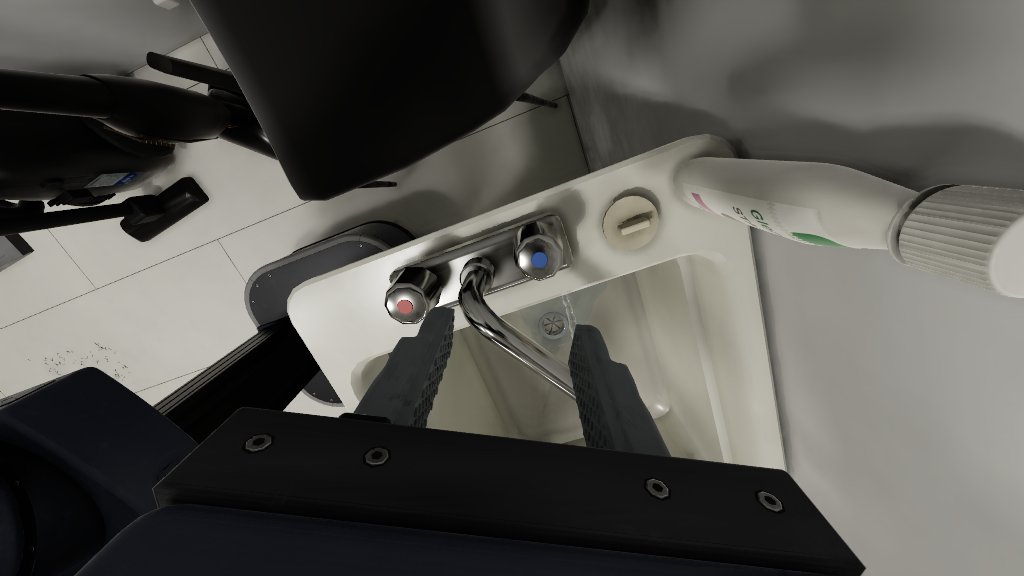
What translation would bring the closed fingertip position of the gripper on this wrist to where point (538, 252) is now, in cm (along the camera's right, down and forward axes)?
(1.9, -4.6, 10.1)

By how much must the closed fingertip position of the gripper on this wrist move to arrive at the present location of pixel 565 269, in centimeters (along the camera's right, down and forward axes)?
(4.9, -3.8, 18.0)

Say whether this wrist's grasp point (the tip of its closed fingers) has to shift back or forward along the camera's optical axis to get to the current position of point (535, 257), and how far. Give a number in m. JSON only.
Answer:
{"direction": "forward", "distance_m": 0.102}

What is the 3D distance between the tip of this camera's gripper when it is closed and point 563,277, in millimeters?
191

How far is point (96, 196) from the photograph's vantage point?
1027 mm

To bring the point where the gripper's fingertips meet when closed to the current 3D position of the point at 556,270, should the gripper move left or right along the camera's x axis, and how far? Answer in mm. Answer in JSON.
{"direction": "right", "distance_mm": 32}

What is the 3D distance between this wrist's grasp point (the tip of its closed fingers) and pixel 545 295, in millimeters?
193

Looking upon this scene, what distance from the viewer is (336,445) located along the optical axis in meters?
0.07

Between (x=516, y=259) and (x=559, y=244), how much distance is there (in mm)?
33

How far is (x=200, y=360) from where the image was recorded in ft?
4.54

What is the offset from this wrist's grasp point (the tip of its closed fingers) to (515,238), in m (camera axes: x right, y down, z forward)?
(0.002, -0.060, 0.129)

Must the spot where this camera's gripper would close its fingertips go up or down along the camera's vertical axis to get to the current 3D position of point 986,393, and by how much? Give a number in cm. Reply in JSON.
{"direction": "down", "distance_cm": 3.0}

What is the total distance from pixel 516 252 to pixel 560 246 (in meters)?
0.03

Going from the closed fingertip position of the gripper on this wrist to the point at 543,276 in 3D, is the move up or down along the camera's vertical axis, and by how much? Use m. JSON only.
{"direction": "up", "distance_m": 0.030}

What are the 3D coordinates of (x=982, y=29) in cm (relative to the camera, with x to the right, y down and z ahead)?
(17.3, -9.5, 13.6)

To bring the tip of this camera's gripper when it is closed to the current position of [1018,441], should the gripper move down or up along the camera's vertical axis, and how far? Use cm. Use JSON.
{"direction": "down", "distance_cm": 5.0}

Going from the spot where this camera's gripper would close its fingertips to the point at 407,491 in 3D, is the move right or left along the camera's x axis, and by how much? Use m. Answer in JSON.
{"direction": "left", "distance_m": 0.017}

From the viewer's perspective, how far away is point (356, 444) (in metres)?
0.07

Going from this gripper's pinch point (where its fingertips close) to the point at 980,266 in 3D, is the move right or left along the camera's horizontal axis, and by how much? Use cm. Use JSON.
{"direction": "right", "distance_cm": 14.6}

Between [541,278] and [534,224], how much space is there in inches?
1.76
